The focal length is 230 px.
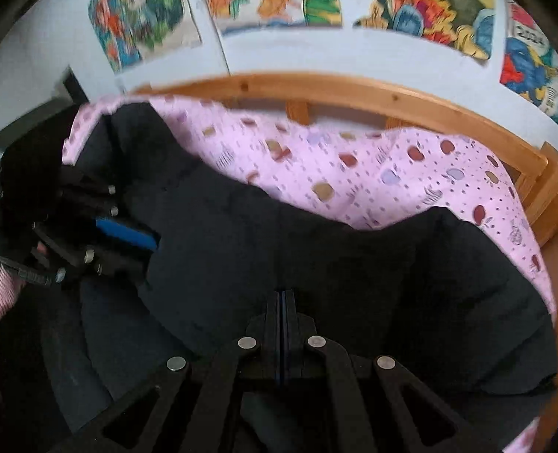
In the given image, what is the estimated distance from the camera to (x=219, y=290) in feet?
0.423

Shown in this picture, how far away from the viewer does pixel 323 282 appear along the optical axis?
12.2 cm

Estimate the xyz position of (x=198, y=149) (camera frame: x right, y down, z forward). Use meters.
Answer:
(-0.094, -0.092, 0.246)

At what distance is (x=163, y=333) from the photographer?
0.118 metres

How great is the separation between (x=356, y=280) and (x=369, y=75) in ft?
1.188

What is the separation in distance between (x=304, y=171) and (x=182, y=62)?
1.647ft

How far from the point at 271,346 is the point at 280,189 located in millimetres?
141

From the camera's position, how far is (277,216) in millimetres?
151

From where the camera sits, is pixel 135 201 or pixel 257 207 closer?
pixel 257 207

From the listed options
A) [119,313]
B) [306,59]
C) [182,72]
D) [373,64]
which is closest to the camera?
[119,313]

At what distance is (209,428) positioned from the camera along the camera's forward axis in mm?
36

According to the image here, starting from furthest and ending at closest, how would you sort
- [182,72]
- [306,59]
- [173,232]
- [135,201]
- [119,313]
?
[182,72] → [306,59] → [135,201] → [173,232] → [119,313]

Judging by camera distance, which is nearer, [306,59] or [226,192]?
[226,192]

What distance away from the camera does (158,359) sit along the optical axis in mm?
104

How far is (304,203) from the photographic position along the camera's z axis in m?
0.183

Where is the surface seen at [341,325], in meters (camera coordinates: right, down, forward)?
(0.032, 0.050, 0.106)

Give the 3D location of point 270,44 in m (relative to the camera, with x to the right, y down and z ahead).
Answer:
(-0.015, -0.346, 0.328)

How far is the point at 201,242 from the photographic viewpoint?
148 mm

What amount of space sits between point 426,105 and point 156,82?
26.63 inches

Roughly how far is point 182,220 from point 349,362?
0.475 feet

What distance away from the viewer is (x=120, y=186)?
194mm

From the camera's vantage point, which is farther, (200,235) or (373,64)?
(373,64)

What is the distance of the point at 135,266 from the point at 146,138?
141 mm
